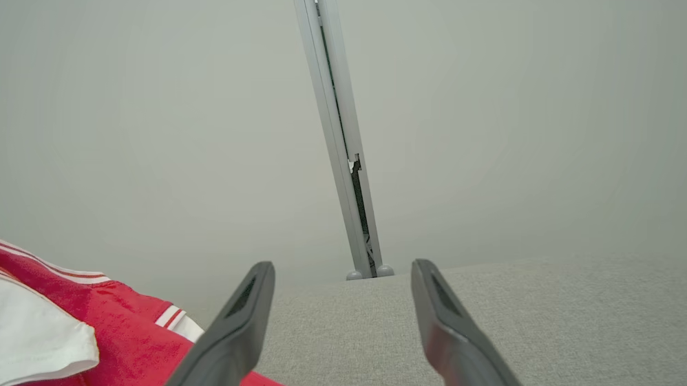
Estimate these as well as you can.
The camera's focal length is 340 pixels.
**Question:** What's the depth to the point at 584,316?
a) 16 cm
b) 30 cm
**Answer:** b)

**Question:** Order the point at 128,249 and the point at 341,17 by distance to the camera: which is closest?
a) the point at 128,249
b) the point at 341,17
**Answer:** b)

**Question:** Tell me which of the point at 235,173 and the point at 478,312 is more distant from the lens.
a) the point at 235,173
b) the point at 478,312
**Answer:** a)

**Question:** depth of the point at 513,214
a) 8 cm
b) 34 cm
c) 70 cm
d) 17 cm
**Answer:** c)

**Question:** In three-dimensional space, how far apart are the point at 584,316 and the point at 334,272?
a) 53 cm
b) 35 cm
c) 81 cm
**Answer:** a)

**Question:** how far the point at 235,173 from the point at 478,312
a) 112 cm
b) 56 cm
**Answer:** b)

